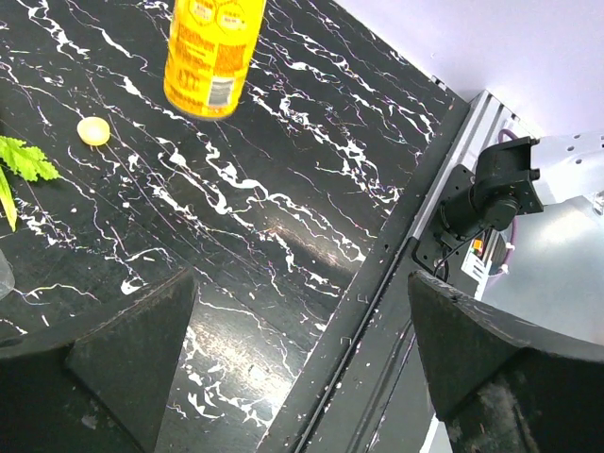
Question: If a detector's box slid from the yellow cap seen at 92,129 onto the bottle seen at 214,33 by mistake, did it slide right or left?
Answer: Right.

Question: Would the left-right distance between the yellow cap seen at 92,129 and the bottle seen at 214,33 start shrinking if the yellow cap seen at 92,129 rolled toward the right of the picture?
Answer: Yes.

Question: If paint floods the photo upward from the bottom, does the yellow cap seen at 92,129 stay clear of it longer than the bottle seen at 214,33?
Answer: No.

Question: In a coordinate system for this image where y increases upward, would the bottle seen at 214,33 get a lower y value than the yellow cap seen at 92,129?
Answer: No.

